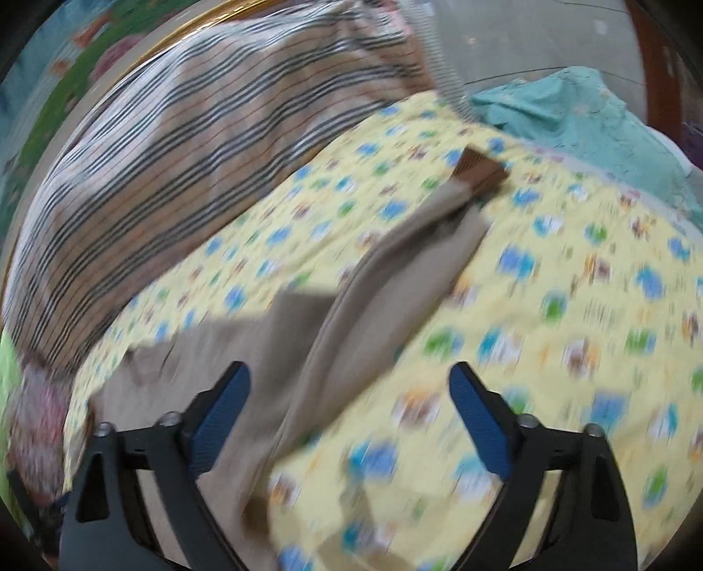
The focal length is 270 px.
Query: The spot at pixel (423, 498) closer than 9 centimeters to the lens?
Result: No.
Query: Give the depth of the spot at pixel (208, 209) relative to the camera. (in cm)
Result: ~43.5 centimeters.
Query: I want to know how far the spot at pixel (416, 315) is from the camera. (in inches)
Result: ~8.4 inches.
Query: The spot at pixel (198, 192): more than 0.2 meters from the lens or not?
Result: Yes.
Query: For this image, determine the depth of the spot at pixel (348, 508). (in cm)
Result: ~13.8 centimeters.
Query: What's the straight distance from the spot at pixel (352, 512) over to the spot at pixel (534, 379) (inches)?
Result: ~6.0 inches.
